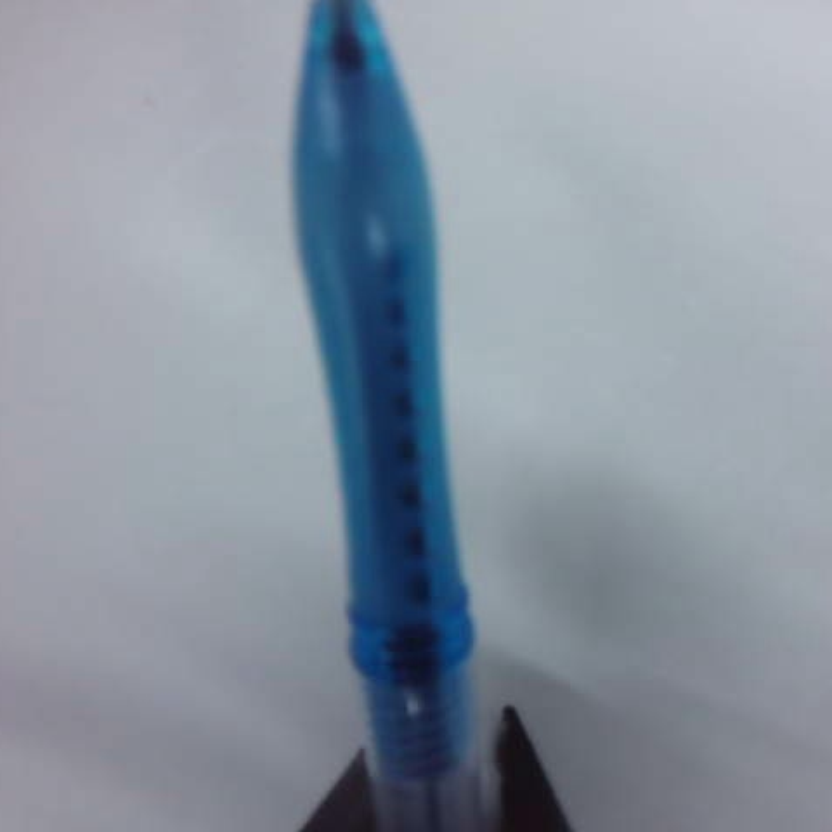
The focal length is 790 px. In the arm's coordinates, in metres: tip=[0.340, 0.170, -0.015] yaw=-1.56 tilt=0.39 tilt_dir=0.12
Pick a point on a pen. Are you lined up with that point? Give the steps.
Pen: pixel (363, 198)
Where the gripper would land: (481, 613)
Error right in the picture ≈ -0.017 m
Error up in the picture ≈ 0.064 m
Picture right, in the arm's axes = (cos(yaw), sin(yaw)) = (cos(-1.56), sin(-1.56)) = (0.011, -1.000)
Picture up, in the arm's axes = (-sin(yaw), cos(yaw)) = (1.000, 0.011)
Move = error right × picture right + error up × picture up = -0.017 × (0.011, -1.000) + 0.064 × (1.000, 0.011) = (0.064, 0.018) m
Goal = tip + move = (0.340, 0.170) + (0.064, 0.018) = (0.404, 0.188) m
Distance to move = √(0.064² + 0.018²) = 0.066 m
Lined up (within 0.02 m)? 0.066 ≥ 0.02, so no
